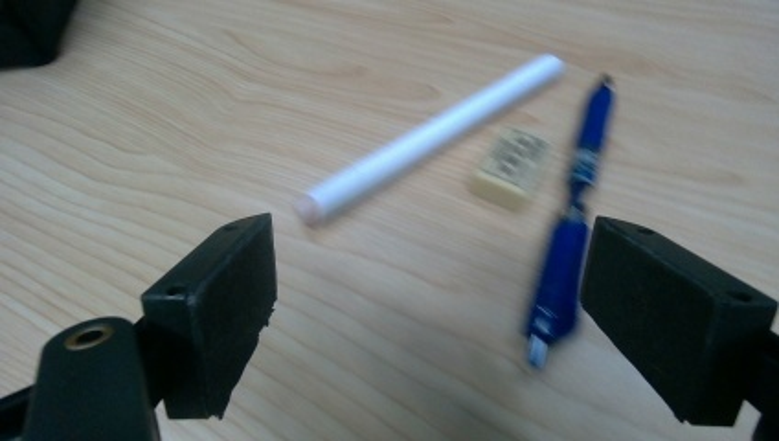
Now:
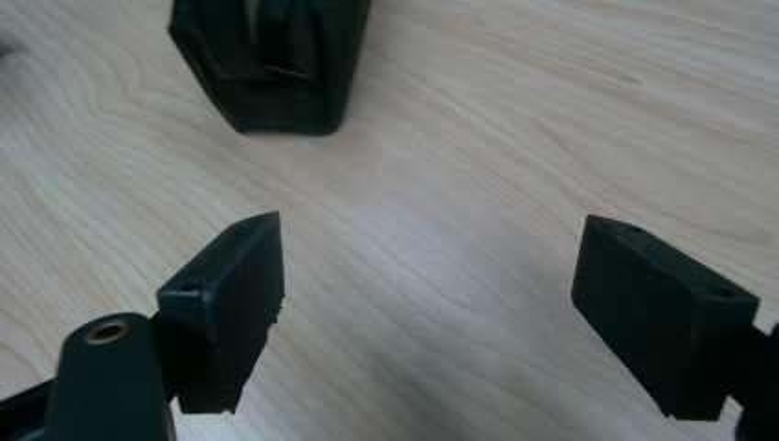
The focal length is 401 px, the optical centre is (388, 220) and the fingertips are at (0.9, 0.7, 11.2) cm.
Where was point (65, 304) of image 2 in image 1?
out of view
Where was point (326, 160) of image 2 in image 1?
[44, 83]
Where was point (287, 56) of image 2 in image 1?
out of view
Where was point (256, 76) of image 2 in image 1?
out of view
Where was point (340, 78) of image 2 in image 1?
[35, 12]
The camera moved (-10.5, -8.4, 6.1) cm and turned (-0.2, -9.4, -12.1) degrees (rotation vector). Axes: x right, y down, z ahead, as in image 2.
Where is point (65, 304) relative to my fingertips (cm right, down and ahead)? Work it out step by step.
Same point in image 1: out of view, so can't triangulate
Depth ~ 15.4 cm
Right of the camera ~ -12.6 cm
Down from the camera ~ 3.3 cm
From the fingertips = (right, down, depth) - fingertips = (-12.6, 3.3, 15.4) - (0.9, 0.7, 11.2) = (-13.5, 2.6, 4.2) cm
Would closing now pinch that exact spot? no
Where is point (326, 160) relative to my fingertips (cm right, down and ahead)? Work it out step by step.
Same point in image 1: (44, 83)
Lens distortion: small
Without the rotation = (44, 83) rotated by (0.2, 9.4, 12.1) degrees = (175, 41)
Disparity in x = 175 - 326 = -151 px
Pixels from centre = 175 - 388 = -213 px
Depth = (focal length * move right - pixels from centre * move ahead) / disparity = (401 * (-10.5) - (-213) * 6.1) / (-151) = (-4210.5 - (-1299.3)) / (-151) = -2911.2 / (-151) = 19.3 cm
Right of the camera = (x - centre x) * depth / focal length = (326 - 388) * 19.3 / 401 = -3.0 cm
Down from the camera = (y - centre y) * depth / focal length = (160 - 220) * 19.3 / 401 = -2.9 cm
From the fingertips = (right, down, depth) - fingertips = (-3.0, -2.9, 19.3) - (0.9, 0.7, 11.2) = (-3.9, -3.6, 8.1) cm
Would closing now pinch that exact spot? no
